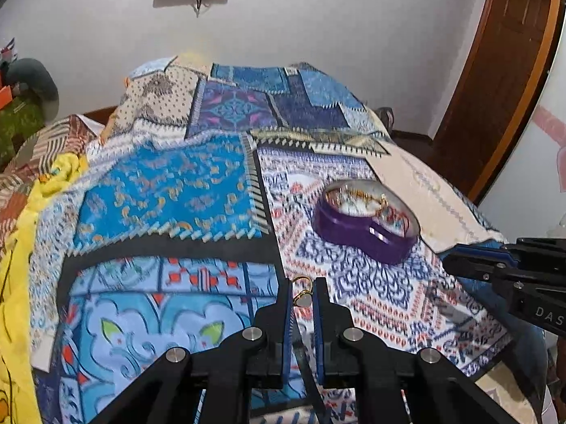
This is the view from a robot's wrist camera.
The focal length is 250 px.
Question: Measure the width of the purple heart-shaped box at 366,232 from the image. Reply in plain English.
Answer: The purple heart-shaped box at 366,232 has a width of 0.099 meters.

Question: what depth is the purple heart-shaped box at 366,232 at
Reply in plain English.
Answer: The purple heart-shaped box at 366,232 sits 0.214 meters from the camera.

